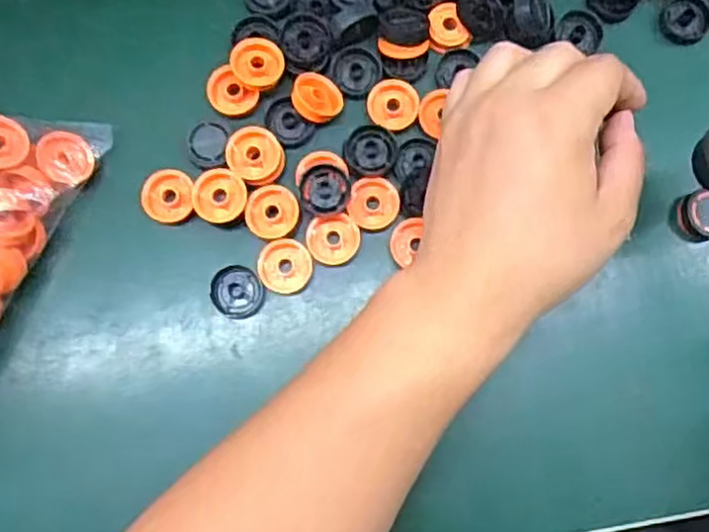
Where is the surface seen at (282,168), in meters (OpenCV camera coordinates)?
(-0.035, -0.048, 0.352)

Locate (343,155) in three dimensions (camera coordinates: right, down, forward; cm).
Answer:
(-0.5, -5.5, 35.4)

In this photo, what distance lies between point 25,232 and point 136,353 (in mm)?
76

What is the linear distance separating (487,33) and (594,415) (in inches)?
7.97

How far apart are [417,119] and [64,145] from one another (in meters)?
0.172

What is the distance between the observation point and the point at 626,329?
0.352m

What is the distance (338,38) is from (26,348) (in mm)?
215

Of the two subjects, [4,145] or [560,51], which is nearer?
[560,51]

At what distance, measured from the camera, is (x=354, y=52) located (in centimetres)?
36.3

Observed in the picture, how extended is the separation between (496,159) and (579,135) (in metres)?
0.033

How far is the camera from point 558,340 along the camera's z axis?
13.73 inches

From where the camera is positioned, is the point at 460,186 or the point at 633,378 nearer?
the point at 460,186

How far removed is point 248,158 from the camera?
0.347 metres

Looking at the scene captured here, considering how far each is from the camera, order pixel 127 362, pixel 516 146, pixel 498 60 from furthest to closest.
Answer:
pixel 127 362, pixel 498 60, pixel 516 146

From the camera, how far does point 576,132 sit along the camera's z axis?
0.894ft

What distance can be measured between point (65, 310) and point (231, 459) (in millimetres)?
124

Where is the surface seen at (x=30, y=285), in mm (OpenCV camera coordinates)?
(-157, 9, 350)

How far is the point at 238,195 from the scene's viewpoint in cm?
34.5

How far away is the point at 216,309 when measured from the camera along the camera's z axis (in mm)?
349

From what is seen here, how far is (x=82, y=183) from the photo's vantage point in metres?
0.350

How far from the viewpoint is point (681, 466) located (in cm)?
34.3

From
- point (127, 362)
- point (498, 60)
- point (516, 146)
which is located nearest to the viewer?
point (516, 146)

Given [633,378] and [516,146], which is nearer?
[516,146]
